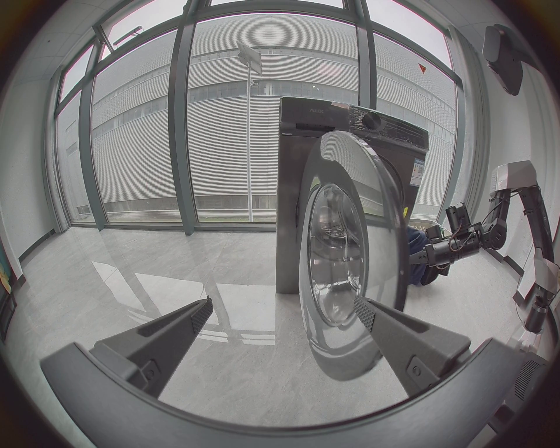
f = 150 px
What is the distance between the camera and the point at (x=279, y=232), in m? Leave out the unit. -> 0.57
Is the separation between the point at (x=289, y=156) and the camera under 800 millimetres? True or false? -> true
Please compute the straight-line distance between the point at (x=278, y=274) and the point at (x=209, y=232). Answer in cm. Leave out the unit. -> 91
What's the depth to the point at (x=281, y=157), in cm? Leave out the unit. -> 46
